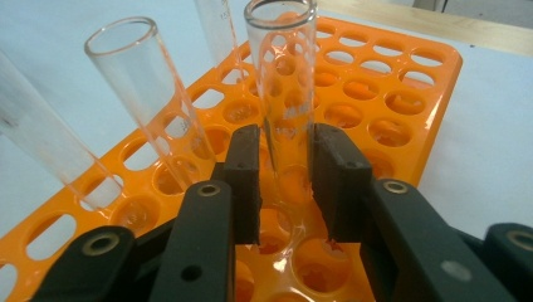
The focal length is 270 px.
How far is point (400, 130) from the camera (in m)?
0.124
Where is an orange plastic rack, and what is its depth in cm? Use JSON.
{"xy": [387, 72], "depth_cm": 15.4}
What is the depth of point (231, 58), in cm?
14.9
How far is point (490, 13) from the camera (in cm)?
156.7
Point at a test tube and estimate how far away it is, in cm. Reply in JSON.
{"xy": [32, 126], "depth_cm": 8.2}
